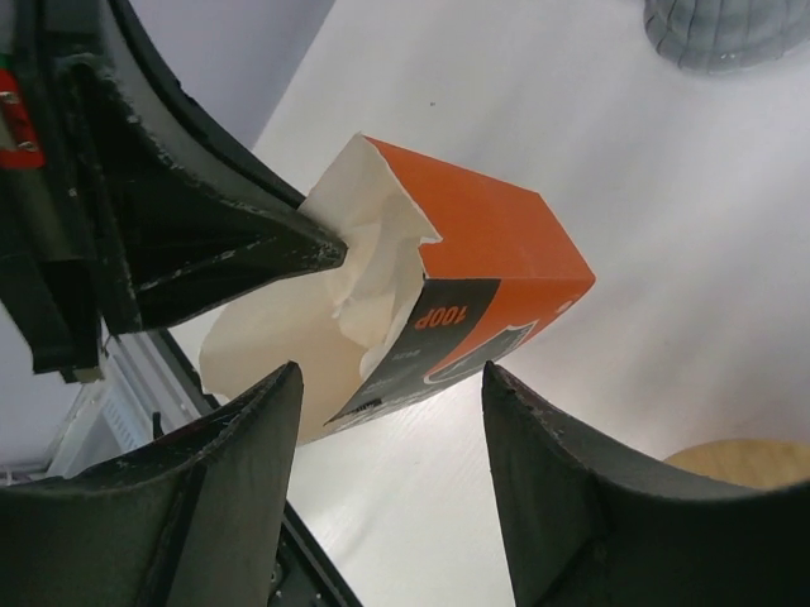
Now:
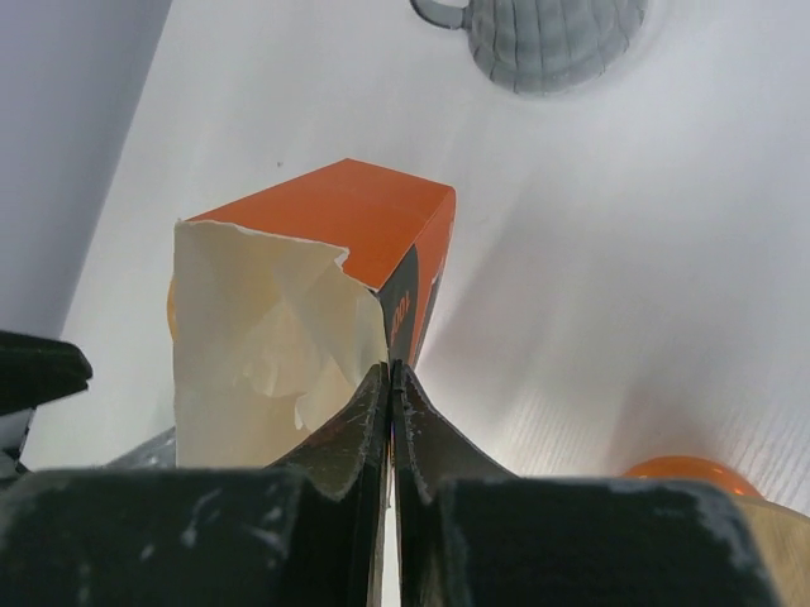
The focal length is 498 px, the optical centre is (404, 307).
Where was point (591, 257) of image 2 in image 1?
[714, 241]
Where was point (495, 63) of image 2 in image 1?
[666, 34]
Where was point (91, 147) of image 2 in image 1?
[272, 65]
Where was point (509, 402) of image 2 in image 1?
[595, 360]
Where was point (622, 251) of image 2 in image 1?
[748, 241]
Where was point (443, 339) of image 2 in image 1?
hidden
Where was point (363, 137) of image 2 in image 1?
[517, 91]
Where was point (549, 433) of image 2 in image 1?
[627, 397]
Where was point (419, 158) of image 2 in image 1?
[566, 119]
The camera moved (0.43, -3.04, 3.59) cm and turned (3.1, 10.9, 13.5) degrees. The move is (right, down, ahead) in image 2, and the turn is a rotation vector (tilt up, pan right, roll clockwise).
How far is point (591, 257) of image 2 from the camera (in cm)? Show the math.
In image 1: (714, 241)
Lens distortion: small
With the camera's turn undone = (714, 241) rotated by (-3.1, -10.9, -13.5) degrees = (576, 219)
Shift in y = 219 - 257 = -38 px
Pixels from centre = 219 - 307 = -88 px
Depth = (focal length * move down - pixels from centre * move ahead) / shift = (498 * (-3.04) - (-88) * 3.59) / (-38) = (-1513.92 - (-315.92)) / (-38) = -1198 / (-38) = 31.5 cm
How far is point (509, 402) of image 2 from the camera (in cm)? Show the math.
In image 1: (595, 360)
Lens distortion: small
With the camera's turn undone = (595, 360) rotated by (-3.1, -10.9, -13.5) degrees = (504, 350)
Shift in y = 350 - 402 = -52 px
Pixels from centre = 350 - 307 = 43 px
Depth = (focal length * move down - pixels from centre * move ahead) / shift = (498 * (-3.04) - 43 * 3.59) / (-52) = (-1513.92 - 154.37) / (-52) = -1668.29 / (-52) = 32.1 cm
